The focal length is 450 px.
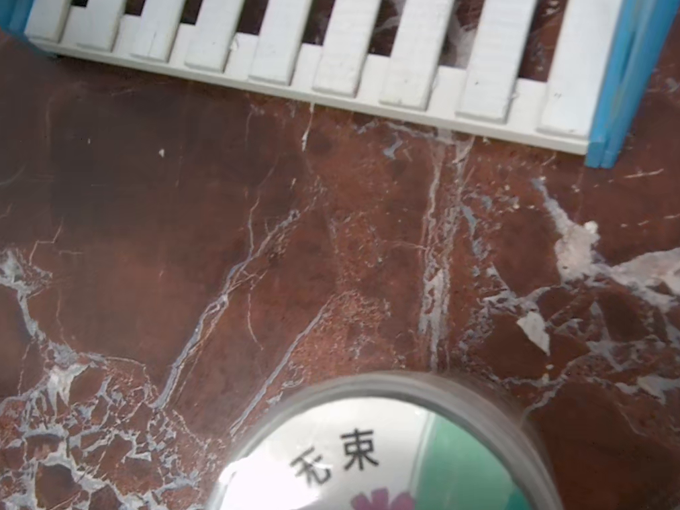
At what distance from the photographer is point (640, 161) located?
15.8cm

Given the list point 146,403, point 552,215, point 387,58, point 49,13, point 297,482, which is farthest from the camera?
point 49,13

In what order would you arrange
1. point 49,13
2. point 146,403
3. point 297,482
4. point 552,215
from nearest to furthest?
point 297,482 → point 552,215 → point 146,403 → point 49,13

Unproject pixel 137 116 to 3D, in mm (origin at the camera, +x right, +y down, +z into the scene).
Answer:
(-95, -62, 262)

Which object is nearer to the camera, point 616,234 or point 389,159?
point 616,234

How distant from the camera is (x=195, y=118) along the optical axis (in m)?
0.247

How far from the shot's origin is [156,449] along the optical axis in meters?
0.220

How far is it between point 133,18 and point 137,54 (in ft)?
0.068

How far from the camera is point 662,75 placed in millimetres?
161

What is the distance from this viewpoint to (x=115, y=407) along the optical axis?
233 mm

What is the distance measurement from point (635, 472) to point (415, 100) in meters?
0.154

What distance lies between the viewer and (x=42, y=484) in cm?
24.1

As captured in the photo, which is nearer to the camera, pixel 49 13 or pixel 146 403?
pixel 146 403

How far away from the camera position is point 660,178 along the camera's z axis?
0.154 meters

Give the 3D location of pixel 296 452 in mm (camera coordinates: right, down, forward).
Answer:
(-9, 40, 100)

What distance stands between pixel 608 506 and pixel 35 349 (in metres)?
0.271

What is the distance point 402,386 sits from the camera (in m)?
0.095

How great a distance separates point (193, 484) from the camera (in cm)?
20.9

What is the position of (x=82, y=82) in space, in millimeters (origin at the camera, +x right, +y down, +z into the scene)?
(-126, -80, 281)

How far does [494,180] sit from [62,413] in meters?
0.226

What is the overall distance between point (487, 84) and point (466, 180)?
0.035 meters

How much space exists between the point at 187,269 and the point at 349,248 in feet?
0.262

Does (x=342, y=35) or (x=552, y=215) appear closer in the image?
(x=552, y=215)
